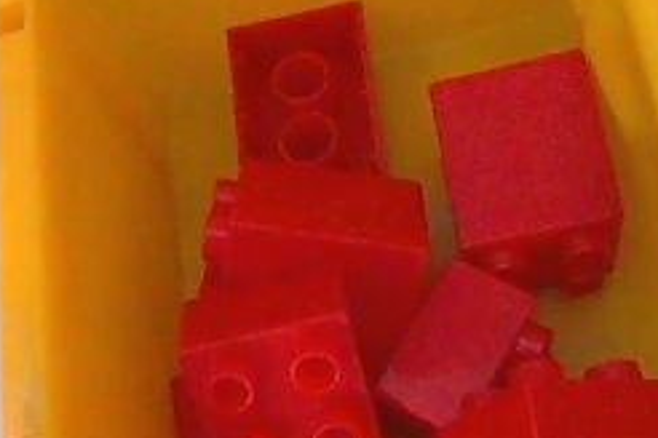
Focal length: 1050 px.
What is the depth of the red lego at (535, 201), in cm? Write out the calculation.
Physical size: about 4.6 cm
Opposite edges: (507, 67), (553, 283)
Size in the image = sqrt((553 - 507)^2 + (283 - 67)^2) = 221 px
Distance from the camera = focal length * physical size / size in the image = 1050 * 4.6 / 221 = 21.9 cm
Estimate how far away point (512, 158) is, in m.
0.21
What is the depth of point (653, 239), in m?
0.18
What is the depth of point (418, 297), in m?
0.20
